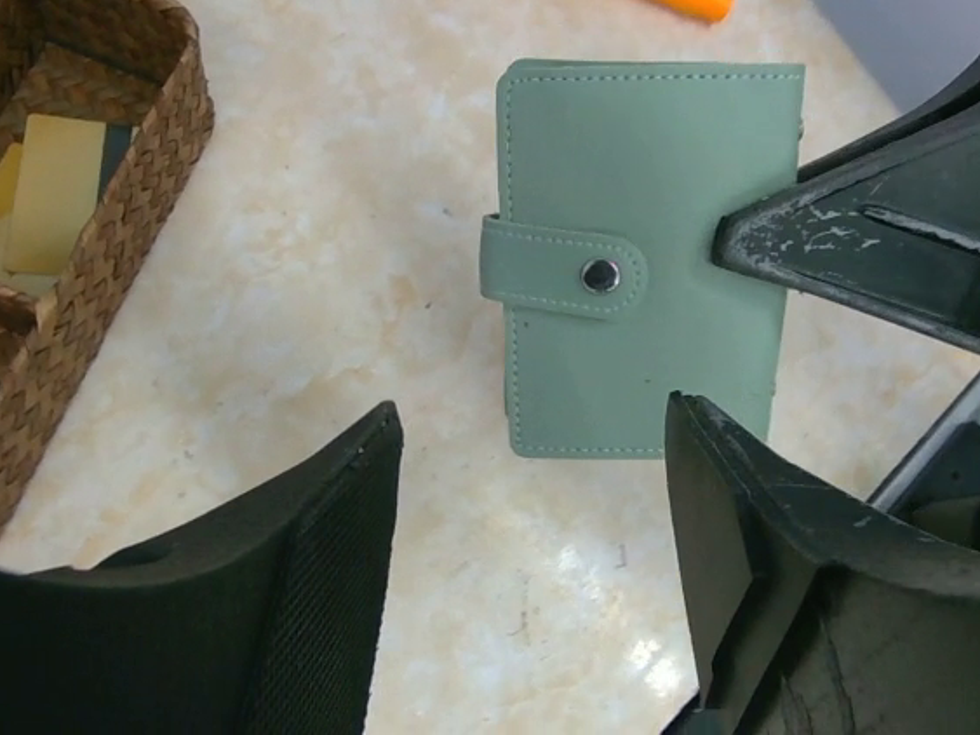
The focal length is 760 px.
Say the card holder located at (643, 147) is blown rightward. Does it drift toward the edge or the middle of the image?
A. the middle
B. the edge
B
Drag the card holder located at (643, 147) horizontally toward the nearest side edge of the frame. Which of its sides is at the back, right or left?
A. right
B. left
B
